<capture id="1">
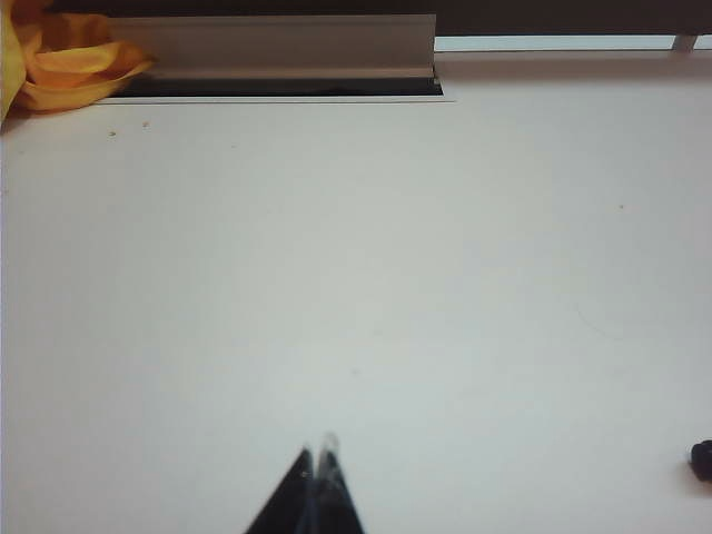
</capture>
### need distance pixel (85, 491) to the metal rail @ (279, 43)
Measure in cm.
51.1 centimeters

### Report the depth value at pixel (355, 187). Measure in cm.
Close to 38.9 centimeters.

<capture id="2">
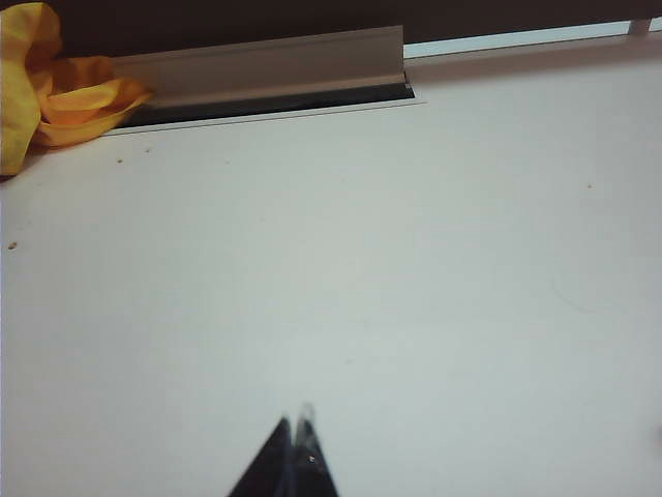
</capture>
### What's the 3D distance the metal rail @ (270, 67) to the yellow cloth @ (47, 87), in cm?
Looks like 25.8 centimeters.

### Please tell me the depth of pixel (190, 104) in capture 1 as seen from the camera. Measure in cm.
About 51.9 centimeters.

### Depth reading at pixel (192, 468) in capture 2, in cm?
Somewhere near 21.6 centimeters.

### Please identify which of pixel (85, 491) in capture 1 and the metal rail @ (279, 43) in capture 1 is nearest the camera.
That's pixel (85, 491) in capture 1.

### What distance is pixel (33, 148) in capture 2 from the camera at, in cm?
It's roughly 52.9 centimeters from the lens.

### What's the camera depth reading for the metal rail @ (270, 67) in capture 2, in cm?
About 59.7 centimeters.

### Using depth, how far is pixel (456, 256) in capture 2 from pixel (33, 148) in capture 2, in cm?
Somewhere around 48.8 centimeters.

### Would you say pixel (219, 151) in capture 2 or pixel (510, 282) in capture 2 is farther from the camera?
It would be pixel (219, 151) in capture 2.

